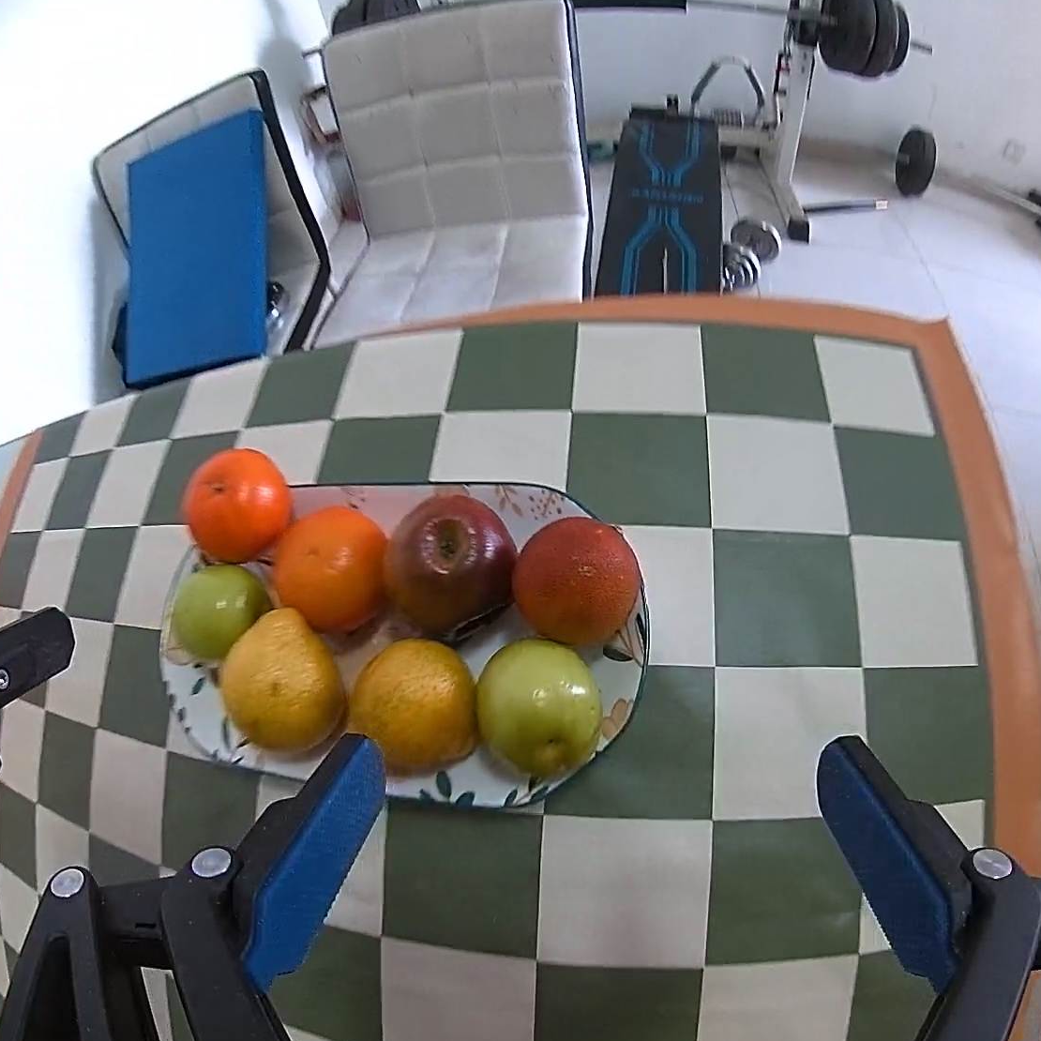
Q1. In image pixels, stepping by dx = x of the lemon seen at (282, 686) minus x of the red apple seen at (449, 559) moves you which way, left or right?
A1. left

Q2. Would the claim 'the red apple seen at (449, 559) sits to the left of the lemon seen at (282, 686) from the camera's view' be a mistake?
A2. yes

